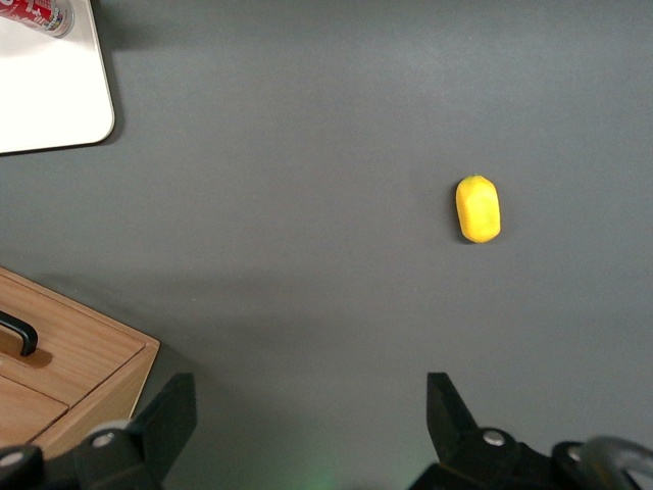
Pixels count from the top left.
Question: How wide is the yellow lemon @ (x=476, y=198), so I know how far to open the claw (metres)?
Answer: Looks like 0.047 m.

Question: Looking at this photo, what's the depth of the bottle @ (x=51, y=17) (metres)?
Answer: 0.452 m from the camera.

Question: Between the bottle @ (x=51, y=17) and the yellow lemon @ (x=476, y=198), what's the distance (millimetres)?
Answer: approx 535 mm

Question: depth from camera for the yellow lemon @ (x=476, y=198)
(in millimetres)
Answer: Looks like 454 mm.

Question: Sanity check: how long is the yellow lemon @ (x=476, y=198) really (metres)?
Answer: I'd guess 0.082 m.

